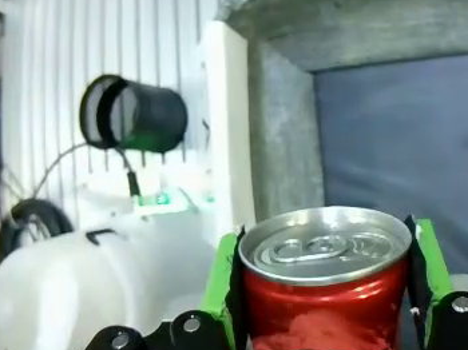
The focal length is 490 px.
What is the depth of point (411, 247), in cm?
13.8
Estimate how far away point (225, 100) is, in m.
0.266
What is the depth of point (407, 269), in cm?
13.6
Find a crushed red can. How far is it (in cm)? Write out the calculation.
Pixel: (326, 269)
Edge pixels: (248, 311), (399, 311)
Size in pixels = 399 - 248 = 151 px
Actual size ≈ 4.3 cm
Depth = focal length * actual size / size in pixels = 490 * 4.3 / 151 = 14.0 cm
